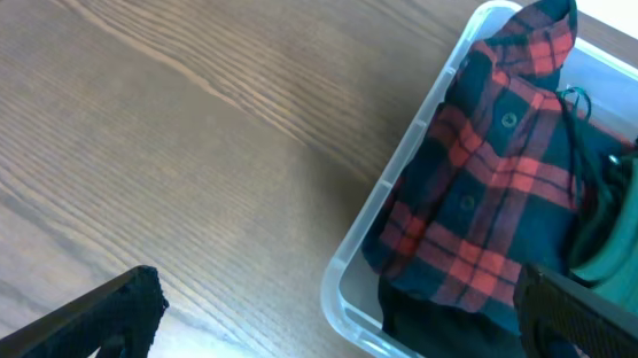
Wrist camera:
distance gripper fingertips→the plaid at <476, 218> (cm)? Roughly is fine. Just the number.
18
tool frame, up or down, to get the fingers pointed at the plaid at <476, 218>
down
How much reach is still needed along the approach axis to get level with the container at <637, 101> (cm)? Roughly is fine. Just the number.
21
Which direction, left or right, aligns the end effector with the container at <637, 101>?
right
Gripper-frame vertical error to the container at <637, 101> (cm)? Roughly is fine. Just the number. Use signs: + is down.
2
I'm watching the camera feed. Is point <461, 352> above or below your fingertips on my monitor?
below
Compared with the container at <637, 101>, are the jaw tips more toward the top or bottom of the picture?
bottom
